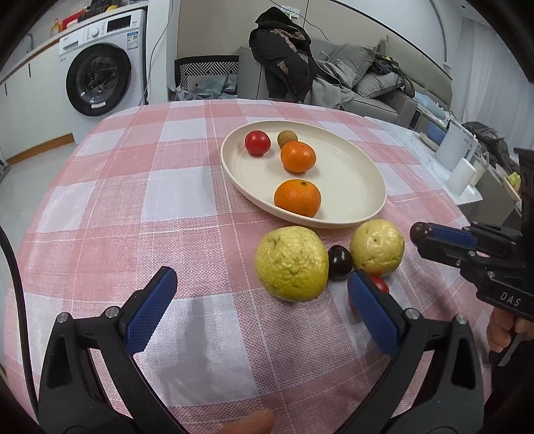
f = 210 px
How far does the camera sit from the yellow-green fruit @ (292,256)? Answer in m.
0.112 meters
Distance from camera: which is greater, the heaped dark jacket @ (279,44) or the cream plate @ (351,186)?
the heaped dark jacket
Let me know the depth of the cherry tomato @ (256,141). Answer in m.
0.233 meters
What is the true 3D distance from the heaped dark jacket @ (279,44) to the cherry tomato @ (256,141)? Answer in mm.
915 millimeters
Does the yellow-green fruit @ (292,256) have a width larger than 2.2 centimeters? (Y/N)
Y
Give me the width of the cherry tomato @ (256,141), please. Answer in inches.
1.2 inches
